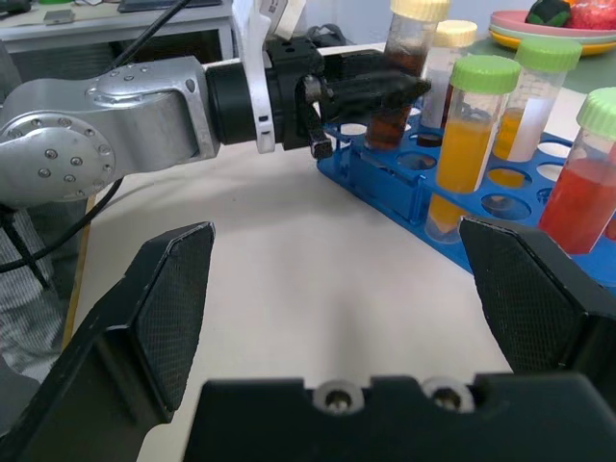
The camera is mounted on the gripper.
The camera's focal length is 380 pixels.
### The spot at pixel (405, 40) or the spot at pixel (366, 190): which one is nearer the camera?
The spot at pixel (405, 40) is closest.

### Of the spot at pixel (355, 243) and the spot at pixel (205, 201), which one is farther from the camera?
The spot at pixel (205, 201) is the farther one.

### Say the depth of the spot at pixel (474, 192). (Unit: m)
I'd estimate 0.230 m.

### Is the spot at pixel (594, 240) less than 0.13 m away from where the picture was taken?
No

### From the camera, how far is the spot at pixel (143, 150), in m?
0.212 m or so.

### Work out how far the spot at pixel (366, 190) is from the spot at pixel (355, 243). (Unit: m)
Best guess: 0.053 m.

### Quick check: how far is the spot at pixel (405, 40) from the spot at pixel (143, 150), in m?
Roughly 0.172 m.

